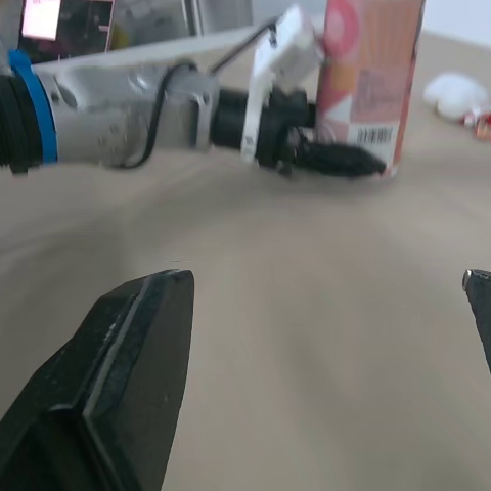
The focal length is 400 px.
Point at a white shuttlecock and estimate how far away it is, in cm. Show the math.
Location: (454, 94)
Endpoints: (438, 114), (473, 79)
Size in pixels = sqrt((473 - 438)^2 + (114 - 79)^2) = 49 px
Actual size: about 5.3 cm
Depth = focal length * actual size / size in pixels = 400 * 5.3 / 49 = 43.3 cm
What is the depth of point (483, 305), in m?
0.09
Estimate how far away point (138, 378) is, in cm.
6.1
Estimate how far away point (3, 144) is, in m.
0.26
